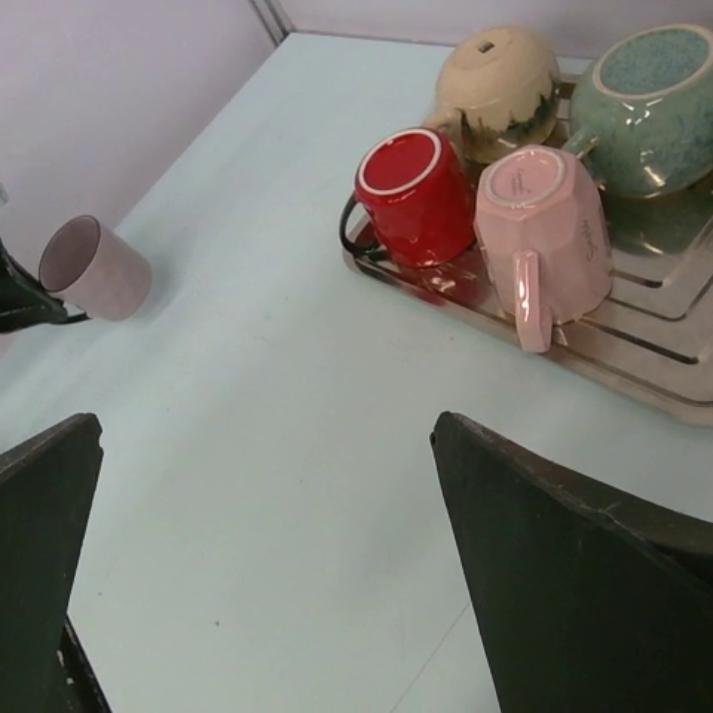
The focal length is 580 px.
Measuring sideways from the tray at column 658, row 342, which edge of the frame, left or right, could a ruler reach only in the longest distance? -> left
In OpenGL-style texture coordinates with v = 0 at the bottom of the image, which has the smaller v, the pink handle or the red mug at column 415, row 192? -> the pink handle
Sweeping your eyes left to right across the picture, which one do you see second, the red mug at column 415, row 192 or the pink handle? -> the pink handle
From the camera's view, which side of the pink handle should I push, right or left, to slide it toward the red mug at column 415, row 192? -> right
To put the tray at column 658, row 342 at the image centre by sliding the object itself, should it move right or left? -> left
